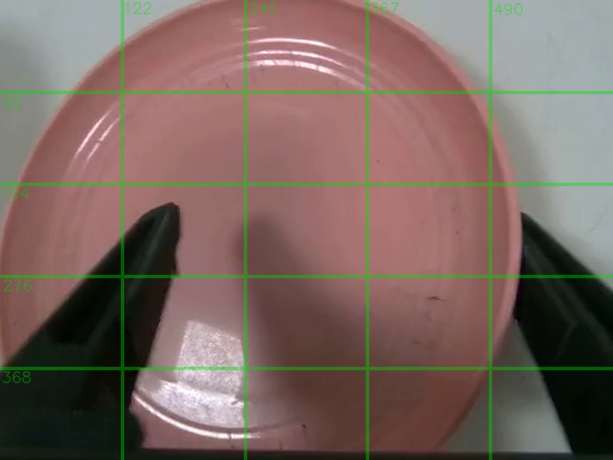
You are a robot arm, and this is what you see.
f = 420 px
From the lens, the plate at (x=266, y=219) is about 6.0 in away.
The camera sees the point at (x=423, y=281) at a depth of 5.2 in.
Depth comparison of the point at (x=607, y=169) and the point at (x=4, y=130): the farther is the point at (x=4, y=130).
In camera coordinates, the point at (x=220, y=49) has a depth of 6.5 in.
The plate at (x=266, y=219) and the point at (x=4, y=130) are 5.7 in apart.
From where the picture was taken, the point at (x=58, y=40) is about 8.1 in away.
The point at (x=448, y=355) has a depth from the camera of 4.8 in.
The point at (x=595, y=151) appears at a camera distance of 5.2 in.
